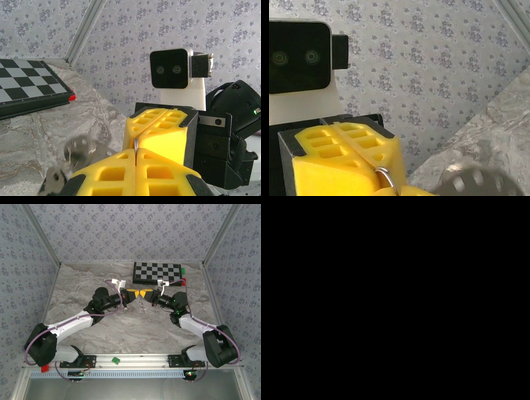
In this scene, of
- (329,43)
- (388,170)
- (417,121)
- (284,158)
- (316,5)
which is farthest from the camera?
(417,121)

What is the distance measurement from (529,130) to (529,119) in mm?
36

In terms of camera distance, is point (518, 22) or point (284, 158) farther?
point (518, 22)

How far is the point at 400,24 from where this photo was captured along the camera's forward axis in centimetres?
75.2

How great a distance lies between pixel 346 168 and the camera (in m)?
0.10

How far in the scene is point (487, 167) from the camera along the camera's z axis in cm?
54.3

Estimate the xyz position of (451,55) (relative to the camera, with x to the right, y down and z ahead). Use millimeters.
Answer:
(149, -122, 789)

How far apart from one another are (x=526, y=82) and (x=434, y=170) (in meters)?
0.33

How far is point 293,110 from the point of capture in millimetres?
169

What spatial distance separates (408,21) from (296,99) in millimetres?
628

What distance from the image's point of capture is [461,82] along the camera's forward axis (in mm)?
803

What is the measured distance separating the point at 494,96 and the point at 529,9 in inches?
10.25

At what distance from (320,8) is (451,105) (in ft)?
1.47

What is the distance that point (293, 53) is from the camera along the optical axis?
0.530 feet

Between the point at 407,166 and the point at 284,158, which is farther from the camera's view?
the point at 407,166

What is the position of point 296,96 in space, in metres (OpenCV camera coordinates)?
(-0.064, -0.001, 0.170)

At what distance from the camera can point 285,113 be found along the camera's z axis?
6.59 inches

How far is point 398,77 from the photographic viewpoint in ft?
2.51

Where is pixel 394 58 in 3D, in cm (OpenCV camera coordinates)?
(-1.4, -10.9, 75.7)

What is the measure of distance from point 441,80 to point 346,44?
2.073 feet

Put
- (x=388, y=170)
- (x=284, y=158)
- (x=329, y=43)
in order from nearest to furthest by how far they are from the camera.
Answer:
(x=388, y=170) → (x=284, y=158) → (x=329, y=43)

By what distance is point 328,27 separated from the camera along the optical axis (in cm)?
16.8

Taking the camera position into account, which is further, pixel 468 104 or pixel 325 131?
pixel 468 104
